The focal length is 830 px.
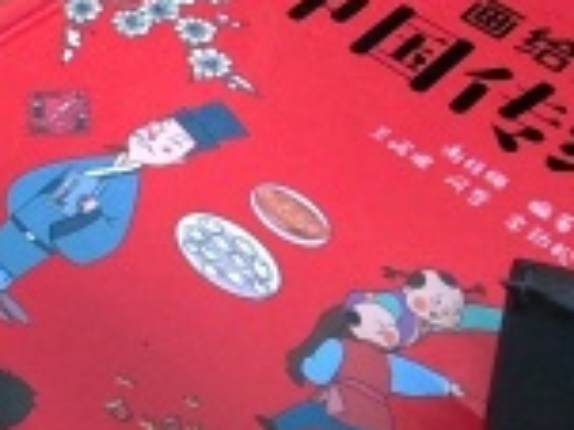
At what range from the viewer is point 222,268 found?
4.61 inches

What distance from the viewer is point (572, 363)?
0.08 metres

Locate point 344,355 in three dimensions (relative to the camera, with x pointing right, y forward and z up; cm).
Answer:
(0.7, 11.2, -1.9)

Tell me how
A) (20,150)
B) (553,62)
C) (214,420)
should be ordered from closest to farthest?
(214,420) → (20,150) → (553,62)

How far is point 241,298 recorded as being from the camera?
11.4 cm

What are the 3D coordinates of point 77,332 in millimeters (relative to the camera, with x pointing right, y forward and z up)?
(-28, 107, -16)

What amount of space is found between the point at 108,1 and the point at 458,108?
2.48 inches

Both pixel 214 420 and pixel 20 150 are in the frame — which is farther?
pixel 20 150

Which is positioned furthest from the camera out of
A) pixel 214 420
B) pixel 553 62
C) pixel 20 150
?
pixel 553 62

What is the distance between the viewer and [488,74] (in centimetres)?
15.0

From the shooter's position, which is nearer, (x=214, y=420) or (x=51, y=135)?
(x=214, y=420)

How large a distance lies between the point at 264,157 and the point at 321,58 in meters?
0.03

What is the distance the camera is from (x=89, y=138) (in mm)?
127

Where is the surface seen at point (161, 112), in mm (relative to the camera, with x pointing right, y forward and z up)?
(-20, 133, 17)

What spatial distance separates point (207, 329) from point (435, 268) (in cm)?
3.4

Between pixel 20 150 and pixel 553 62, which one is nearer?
pixel 20 150

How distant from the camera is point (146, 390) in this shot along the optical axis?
0.340 ft

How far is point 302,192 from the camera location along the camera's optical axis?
0.13 meters

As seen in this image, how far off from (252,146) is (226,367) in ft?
0.13

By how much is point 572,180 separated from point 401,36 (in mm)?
38

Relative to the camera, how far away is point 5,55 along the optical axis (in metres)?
0.14

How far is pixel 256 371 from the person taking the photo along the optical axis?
108 mm
